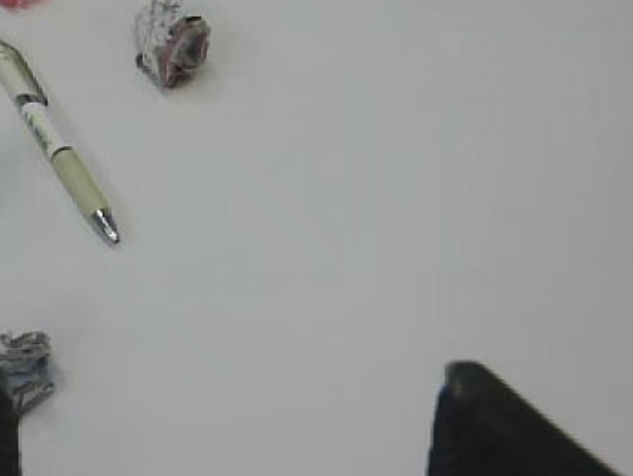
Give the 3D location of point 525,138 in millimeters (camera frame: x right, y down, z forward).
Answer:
(105, -50, 464)

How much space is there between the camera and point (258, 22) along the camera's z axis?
19.12 inches

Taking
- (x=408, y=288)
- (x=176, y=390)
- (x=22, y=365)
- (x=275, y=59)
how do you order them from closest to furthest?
(x=22, y=365)
(x=176, y=390)
(x=408, y=288)
(x=275, y=59)

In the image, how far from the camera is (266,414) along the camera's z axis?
354mm

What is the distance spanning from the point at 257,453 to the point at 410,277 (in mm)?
108

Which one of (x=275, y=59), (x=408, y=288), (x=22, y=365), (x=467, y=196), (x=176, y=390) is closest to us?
(x=22, y=365)

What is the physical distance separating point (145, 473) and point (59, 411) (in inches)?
1.64

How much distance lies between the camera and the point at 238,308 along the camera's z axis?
380 millimetres

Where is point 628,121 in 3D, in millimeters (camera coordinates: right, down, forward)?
(160, -60, 481)

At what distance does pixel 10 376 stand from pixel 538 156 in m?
0.28

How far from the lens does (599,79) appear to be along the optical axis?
49.7 centimetres

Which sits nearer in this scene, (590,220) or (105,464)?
(105,464)

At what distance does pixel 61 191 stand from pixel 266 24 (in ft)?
0.51

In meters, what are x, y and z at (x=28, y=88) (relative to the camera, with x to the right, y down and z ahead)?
(-0.139, -0.072, 0.422)

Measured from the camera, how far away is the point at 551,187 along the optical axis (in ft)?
1.46

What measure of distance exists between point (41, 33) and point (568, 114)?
277 millimetres

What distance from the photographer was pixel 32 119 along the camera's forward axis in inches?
16.21

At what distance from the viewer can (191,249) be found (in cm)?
39.3

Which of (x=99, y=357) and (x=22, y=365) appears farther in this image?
(x=99, y=357)

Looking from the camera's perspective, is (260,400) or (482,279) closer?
(260,400)

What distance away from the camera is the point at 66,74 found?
44.3 cm

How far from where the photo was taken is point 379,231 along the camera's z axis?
0.41 m

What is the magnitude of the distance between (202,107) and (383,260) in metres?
0.12
